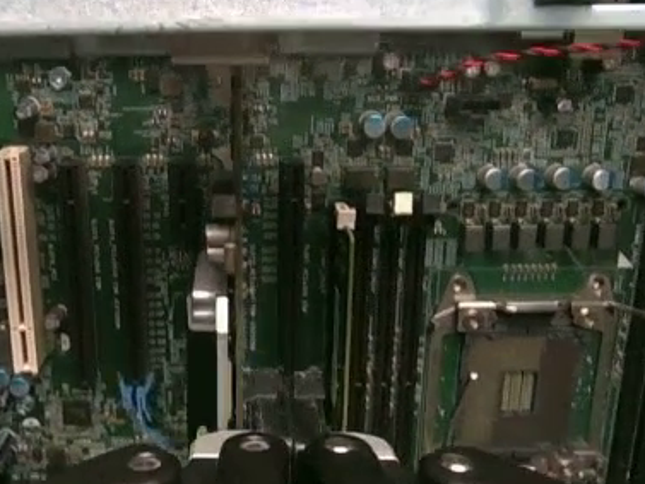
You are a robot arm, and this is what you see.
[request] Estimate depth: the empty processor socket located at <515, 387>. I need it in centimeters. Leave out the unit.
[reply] 27.8
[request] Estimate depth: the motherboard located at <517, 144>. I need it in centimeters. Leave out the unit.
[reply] 25.4
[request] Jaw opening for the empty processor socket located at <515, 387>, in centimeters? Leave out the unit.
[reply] 4.7
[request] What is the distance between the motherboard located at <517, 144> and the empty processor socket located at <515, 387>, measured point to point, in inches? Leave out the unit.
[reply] 4.0
